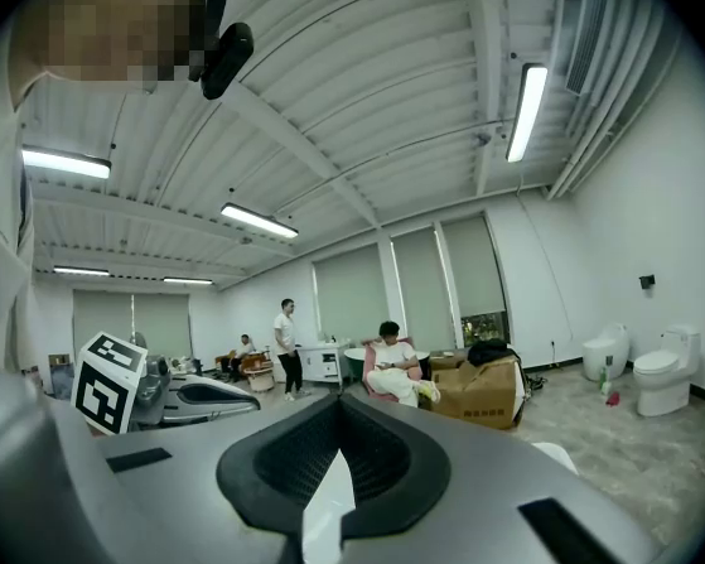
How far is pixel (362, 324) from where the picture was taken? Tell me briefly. I'd say 3.30 metres.
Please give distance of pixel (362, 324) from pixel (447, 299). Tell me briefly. Estimated: 1.48 metres.
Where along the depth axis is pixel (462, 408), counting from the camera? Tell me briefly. Roughly 1.30 metres.
